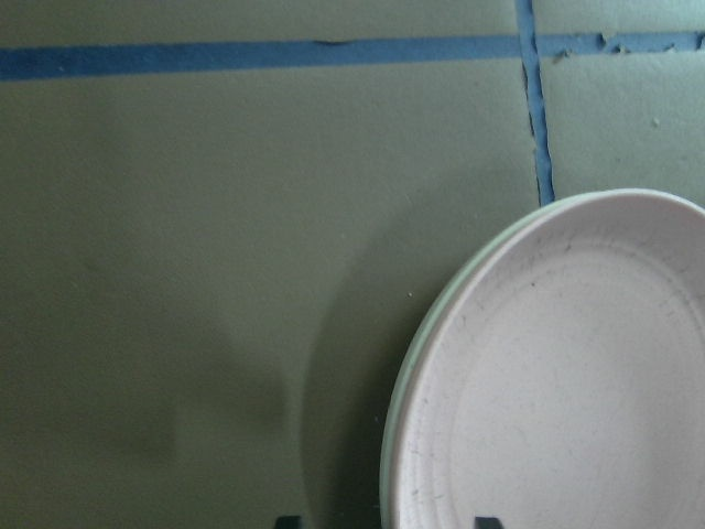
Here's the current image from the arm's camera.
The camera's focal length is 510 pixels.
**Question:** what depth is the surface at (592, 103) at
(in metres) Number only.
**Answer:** 0.253

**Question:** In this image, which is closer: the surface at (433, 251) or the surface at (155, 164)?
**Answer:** surface at (155, 164)

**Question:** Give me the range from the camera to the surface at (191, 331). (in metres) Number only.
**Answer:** 0.185

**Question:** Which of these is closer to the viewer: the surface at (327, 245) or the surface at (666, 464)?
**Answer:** surface at (327, 245)

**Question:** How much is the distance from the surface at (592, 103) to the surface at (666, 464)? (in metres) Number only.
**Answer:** 0.185

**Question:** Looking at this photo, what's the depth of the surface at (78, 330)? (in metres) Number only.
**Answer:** 0.171

